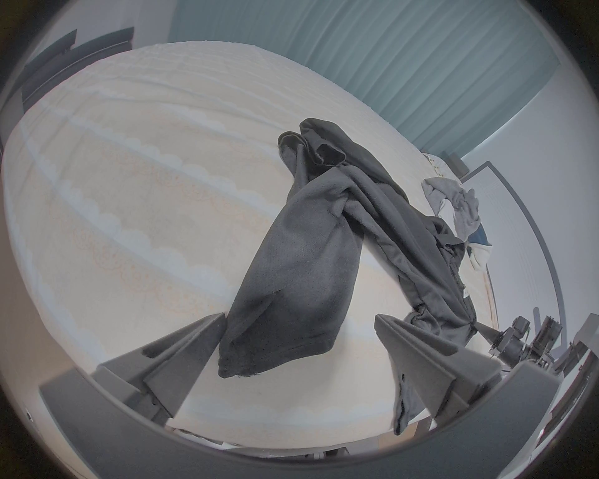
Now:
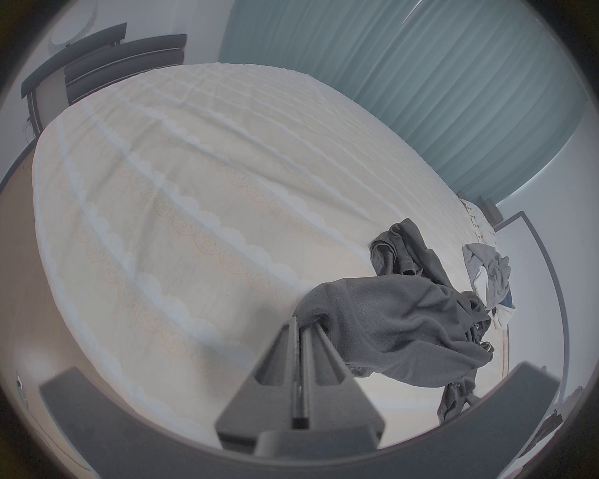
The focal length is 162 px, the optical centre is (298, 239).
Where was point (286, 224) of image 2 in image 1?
[182, 129]
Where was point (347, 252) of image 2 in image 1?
[247, 147]
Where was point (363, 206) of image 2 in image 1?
[278, 121]
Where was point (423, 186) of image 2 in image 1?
[372, 129]
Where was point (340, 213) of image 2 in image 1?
[245, 122]
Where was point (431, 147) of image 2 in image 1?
[388, 106]
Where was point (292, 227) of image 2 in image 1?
[188, 130]
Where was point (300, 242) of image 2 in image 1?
[192, 139]
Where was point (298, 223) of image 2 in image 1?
[195, 127]
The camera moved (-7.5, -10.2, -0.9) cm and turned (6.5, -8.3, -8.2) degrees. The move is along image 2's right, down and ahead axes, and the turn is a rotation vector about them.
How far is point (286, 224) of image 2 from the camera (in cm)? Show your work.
In image 1: (182, 129)
Lens distortion: too large to triangulate
Estimated depth ≈ 16.8 cm
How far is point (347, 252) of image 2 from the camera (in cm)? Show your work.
In image 1: (247, 147)
Lens distortion: too large to triangulate
Estimated depth ≈ 18.3 cm
